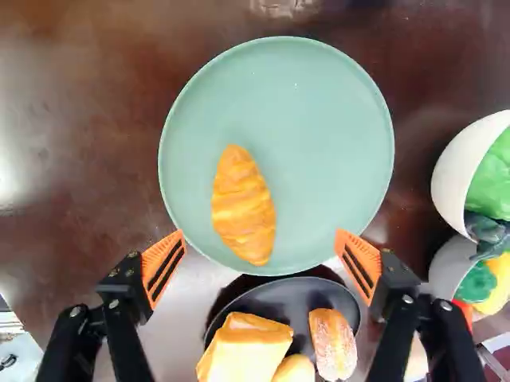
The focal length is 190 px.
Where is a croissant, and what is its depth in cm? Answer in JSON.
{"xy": [242, 208], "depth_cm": 18.5}
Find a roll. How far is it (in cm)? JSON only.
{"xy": [333, 344], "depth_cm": 26.4}
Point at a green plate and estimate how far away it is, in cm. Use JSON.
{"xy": [327, 152], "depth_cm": 21.6}
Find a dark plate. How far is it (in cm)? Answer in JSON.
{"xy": [281, 298], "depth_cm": 28.8}
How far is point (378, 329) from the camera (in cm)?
35.7
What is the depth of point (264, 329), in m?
0.270
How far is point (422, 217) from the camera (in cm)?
27.9
